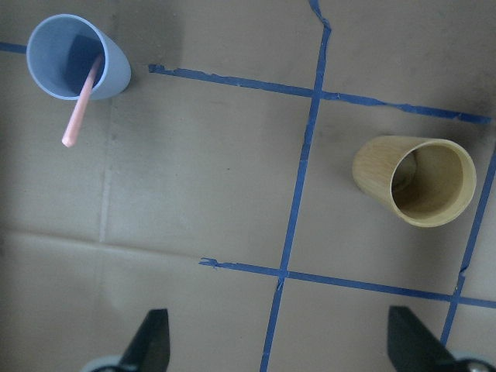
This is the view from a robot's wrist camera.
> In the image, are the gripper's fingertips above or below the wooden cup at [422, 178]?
The gripper's fingertips appear below the wooden cup at [422, 178] in the image.
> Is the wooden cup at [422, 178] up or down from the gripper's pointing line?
You'd move up.
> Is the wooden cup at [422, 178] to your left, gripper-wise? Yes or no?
no
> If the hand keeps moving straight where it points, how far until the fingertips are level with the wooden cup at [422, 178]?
Estimated 26.5 centimetres.
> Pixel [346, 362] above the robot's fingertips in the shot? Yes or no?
No.
